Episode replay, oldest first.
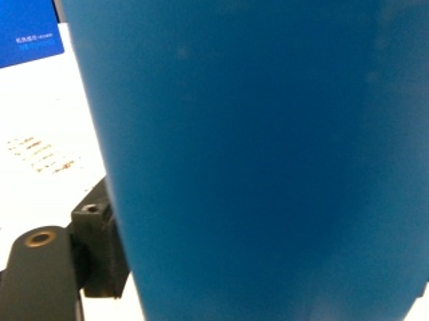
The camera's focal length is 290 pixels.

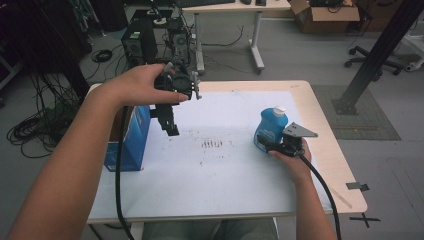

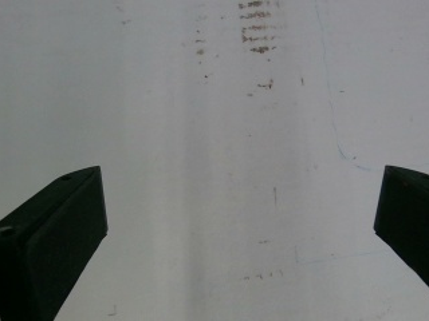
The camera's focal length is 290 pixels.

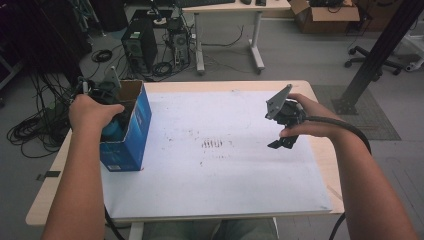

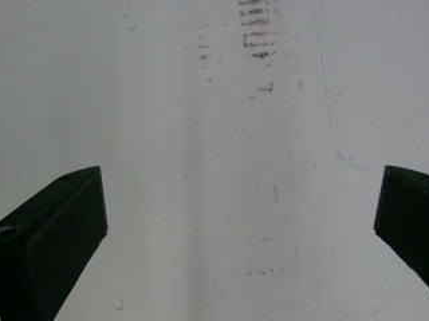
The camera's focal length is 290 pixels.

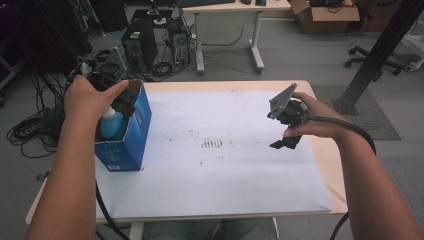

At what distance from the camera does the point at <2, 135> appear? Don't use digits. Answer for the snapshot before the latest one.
twenty-three centimetres
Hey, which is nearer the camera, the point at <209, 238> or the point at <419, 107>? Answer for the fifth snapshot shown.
the point at <209, 238>
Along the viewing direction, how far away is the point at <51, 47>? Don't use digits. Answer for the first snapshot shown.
forty-one centimetres
